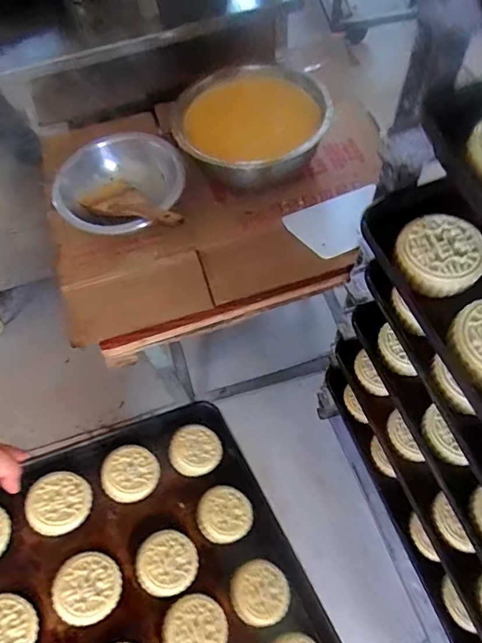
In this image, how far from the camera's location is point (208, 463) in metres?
0.660

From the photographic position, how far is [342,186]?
70.3cm

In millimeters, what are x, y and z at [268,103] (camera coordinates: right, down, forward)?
(41, -331, 700)

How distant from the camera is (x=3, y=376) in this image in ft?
3.899

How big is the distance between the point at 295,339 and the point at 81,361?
1.818ft

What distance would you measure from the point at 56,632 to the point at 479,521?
46.0 centimetres

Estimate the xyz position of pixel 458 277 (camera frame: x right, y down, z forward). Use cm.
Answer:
(17.2, -3.5, 36.4)

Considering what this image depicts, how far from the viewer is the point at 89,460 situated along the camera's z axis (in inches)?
24.06

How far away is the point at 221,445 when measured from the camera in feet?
2.236

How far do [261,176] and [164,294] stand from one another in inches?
9.11

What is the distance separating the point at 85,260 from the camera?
0.663m

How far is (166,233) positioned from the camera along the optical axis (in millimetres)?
670

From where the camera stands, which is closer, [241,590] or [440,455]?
[440,455]

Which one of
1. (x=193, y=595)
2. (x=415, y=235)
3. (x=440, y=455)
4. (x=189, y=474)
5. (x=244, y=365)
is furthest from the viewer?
(x=244, y=365)

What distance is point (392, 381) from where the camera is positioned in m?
0.556

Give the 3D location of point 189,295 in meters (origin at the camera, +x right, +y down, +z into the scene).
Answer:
(-0.072, -0.036, 0.641)

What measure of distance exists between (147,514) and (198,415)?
154 mm

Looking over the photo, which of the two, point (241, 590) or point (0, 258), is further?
point (0, 258)

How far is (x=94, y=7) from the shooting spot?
2.491 feet

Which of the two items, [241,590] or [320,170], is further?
[320,170]

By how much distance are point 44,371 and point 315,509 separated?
0.750 metres

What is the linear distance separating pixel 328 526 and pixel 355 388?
51.8cm

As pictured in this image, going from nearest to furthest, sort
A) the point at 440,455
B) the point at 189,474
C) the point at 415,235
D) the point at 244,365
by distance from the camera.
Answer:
1. the point at 415,235
2. the point at 440,455
3. the point at 189,474
4. the point at 244,365
